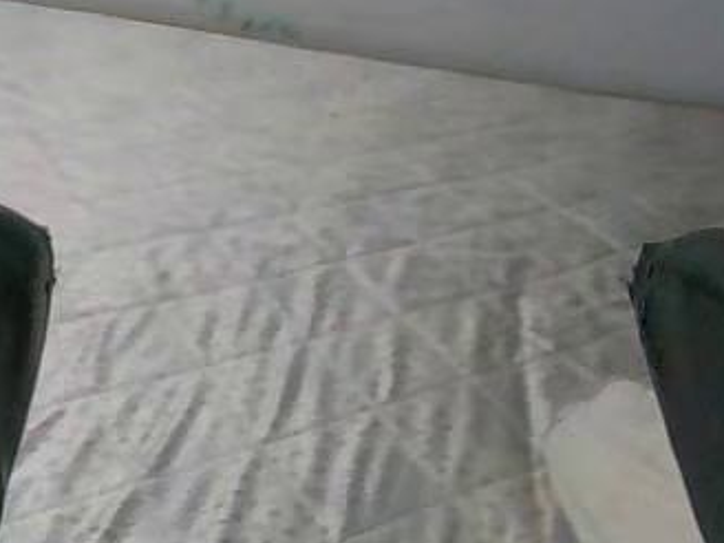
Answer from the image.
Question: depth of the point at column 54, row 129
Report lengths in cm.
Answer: 103.5 centimetres

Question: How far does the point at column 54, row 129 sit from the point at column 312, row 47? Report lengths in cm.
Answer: 45.1 centimetres

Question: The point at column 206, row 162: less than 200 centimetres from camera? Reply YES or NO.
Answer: YES

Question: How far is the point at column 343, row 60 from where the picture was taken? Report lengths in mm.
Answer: 1295 millimetres

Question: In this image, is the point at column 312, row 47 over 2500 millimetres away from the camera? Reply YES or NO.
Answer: NO

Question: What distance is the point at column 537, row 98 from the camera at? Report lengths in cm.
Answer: 124.0 centimetres

